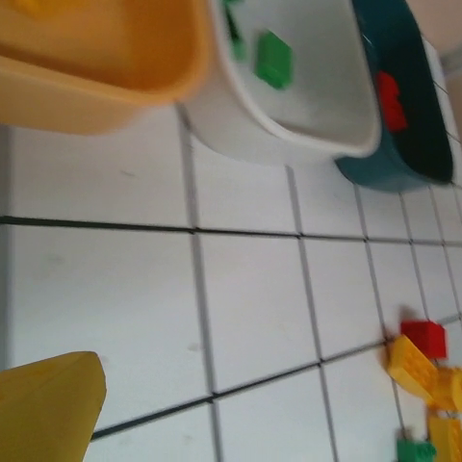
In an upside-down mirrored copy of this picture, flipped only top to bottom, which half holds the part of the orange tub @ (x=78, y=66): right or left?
left

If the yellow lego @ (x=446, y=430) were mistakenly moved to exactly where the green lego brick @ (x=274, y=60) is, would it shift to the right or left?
left

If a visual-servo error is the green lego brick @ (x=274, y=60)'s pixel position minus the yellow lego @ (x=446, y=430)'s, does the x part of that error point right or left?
left

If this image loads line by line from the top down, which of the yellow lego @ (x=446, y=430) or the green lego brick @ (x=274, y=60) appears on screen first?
the green lego brick

